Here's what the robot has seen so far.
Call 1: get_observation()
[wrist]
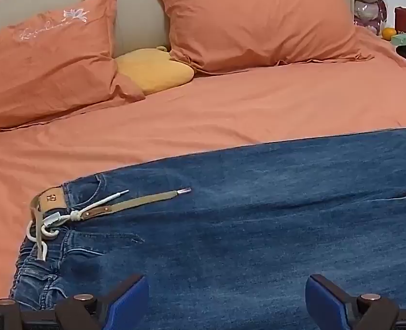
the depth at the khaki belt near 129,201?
around 60.4 cm

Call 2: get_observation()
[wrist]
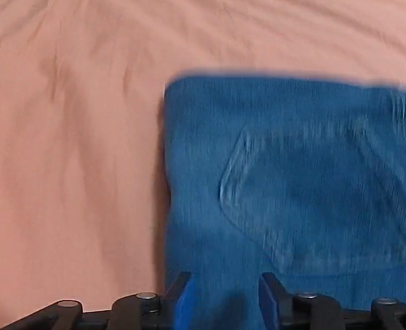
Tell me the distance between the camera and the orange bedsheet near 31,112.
around 23.9 cm

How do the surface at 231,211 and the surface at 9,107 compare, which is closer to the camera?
the surface at 231,211

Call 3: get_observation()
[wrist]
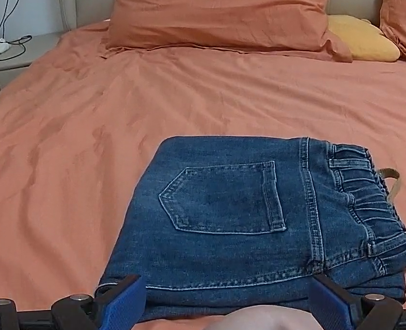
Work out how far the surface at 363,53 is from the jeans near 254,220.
around 77.6 cm

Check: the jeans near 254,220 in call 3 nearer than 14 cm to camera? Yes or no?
no

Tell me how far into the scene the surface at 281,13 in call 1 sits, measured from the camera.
around 107.8 cm

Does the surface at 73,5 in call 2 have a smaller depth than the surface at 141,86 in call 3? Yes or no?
yes

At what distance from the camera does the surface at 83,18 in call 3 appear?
around 122.0 cm

